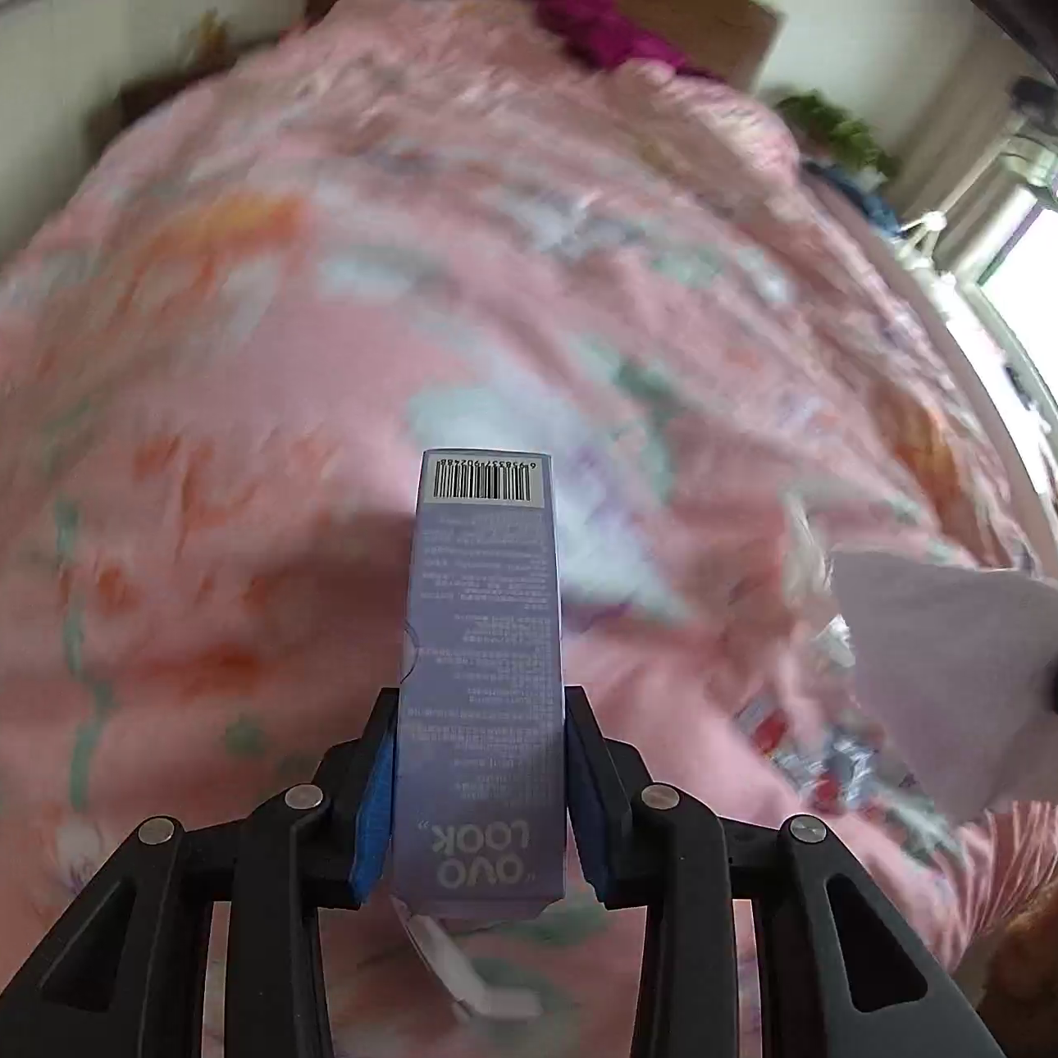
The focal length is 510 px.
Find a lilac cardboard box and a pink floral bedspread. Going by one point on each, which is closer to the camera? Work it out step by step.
Lilac cardboard box: at (481, 656), depth ≈ 10.7 cm
Pink floral bedspread: at (188, 493), depth ≈ 13.8 cm
Depths: 10.7 < 13.8
Closer: lilac cardboard box
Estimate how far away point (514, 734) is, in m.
0.10
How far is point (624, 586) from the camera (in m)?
0.22
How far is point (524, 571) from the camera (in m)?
0.12
